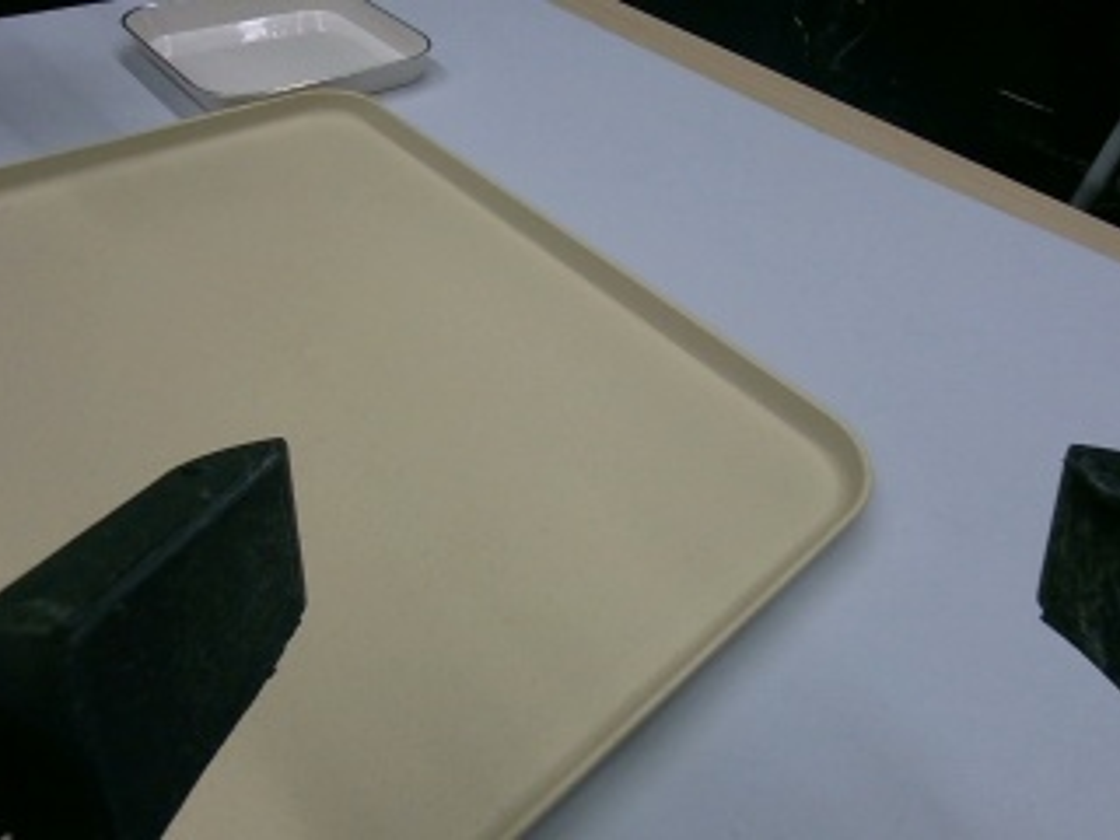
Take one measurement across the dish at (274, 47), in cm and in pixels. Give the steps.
Real size ≈ 16.3 cm
Edge pixels: (145, 57), (425, 57)
Size in the image = 425 - 145 = 280 px
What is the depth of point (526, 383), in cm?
29.8
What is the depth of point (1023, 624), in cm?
24.3
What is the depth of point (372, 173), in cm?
39.7
